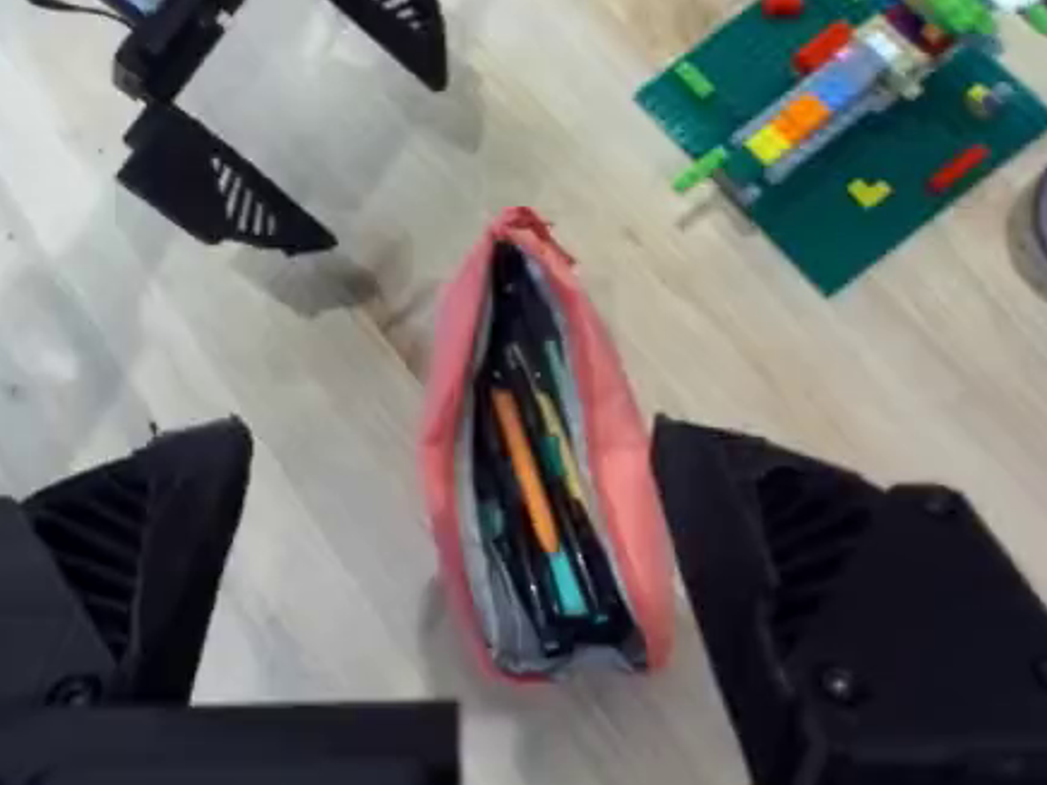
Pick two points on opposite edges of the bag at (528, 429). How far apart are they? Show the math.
Real span ≈ 20.7 cm
Endpoints: (489, 231), (576, 664)
Span in the image = √((576 − 489)² + (664 − 231)²) = 442 px
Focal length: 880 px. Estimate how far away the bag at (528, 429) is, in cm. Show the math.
Depth = focal length × real span / span in the image = 880 × 20.7 / 442 = 41.2 cm
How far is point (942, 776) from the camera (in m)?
0.099
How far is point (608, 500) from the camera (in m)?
0.385
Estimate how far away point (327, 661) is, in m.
0.467
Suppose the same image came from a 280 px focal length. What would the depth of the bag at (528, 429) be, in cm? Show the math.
Depth = focal length × real span / span in the image = 280 × 20.7 / 442 = 13.1 cm
